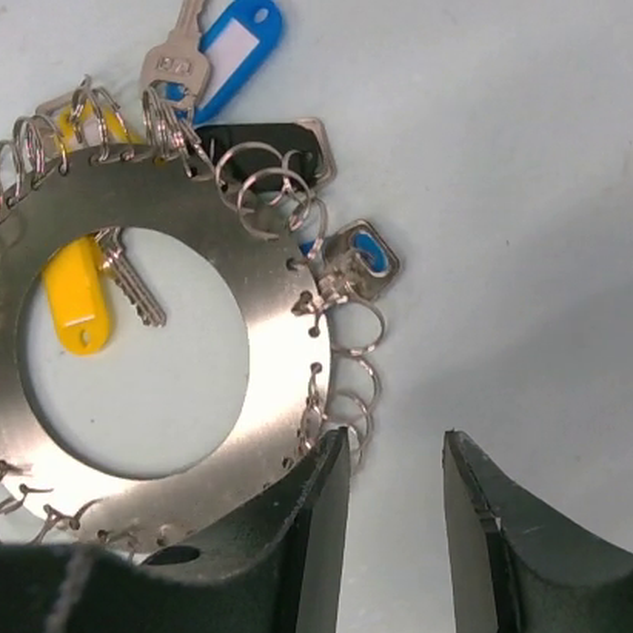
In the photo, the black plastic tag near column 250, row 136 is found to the left of the gripper.
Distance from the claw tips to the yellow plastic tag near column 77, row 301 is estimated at 0.13 metres.
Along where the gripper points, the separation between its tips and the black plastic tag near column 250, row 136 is 0.10 metres.
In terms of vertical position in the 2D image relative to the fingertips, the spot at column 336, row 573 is further down.
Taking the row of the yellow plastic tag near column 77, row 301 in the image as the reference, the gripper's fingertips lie below it.
